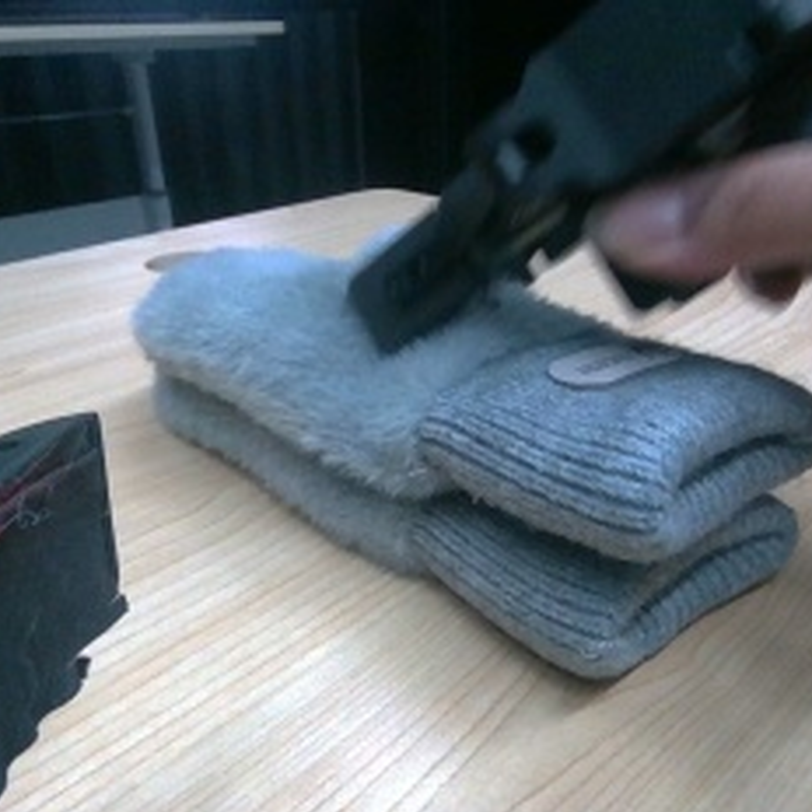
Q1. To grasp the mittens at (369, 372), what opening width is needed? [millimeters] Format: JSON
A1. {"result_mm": 84}

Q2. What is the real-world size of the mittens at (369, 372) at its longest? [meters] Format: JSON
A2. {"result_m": 0.201}

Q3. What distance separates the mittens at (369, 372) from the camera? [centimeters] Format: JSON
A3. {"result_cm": 19.9}

